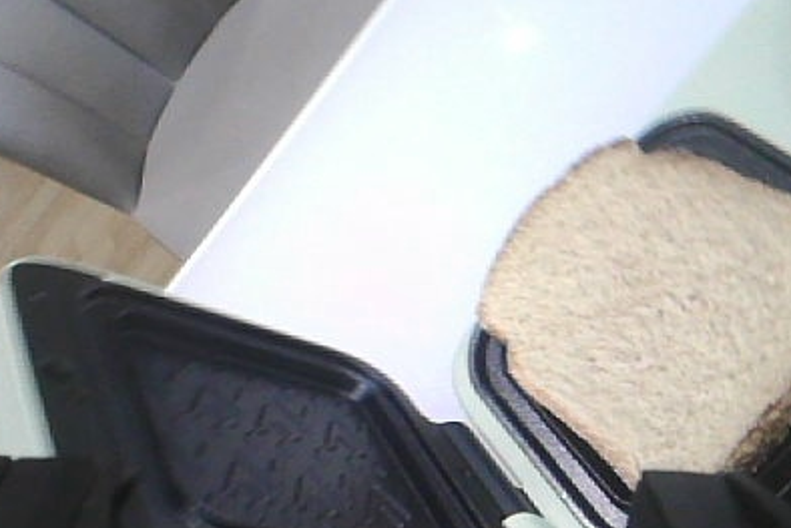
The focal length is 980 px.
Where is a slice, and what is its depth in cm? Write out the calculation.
Position in the image: (673, 300)
Endpoints: (567, 424), (774, 189)
Size in the image = sqrt((774 - 567)**2 + (424 - 189)**2) = 313 px
Physical size ~ 10.1 cm
Depth = focal length * physical size / size in the image = 980 * 10.1 / 313 = 31.6 cm
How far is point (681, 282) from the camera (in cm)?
32.9
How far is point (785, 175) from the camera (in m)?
0.331
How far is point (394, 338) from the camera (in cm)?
51.9
